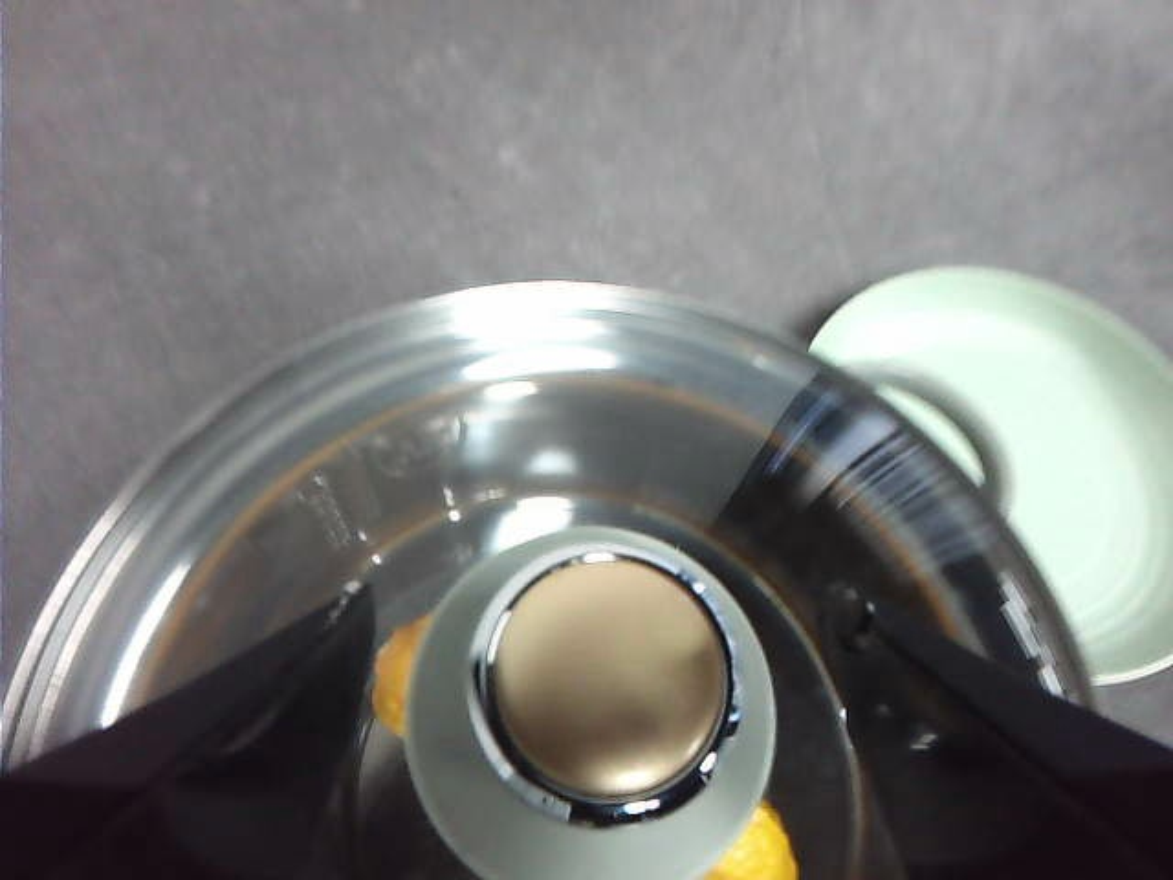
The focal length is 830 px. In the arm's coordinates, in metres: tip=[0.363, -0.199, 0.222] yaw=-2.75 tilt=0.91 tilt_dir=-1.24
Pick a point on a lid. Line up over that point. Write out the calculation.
Lid: pixel (433, 457)
Going straight down, the gripper lands at: (594, 636)
Error right in the picture ≈ -0.043 m
Error up in the picture ≈ 0.077 m
Picture right, in the arm's axes = (cos(yaw), sin(yaw)) = (cos(-2.75), sin(-2.75)) = (-0.924, -0.382)
Picture up, in the arm's axes = (-sin(yaw), cos(yaw)) = (0.382, -0.924)
Move = error right × picture right + error up × picture up = -0.043 × (-0.924, -0.382) + 0.077 × (0.382, -0.924) = (0.069, -0.055) m
Target = tip + move = (0.363, -0.199) + (0.069, -0.055) = (0.432, -0.254) m
Distance to move = √(0.069² + (-0.055)²) = 0.088 m
Lined up already (within 0.02 m)? 0.088 ≥ 0.02, so no
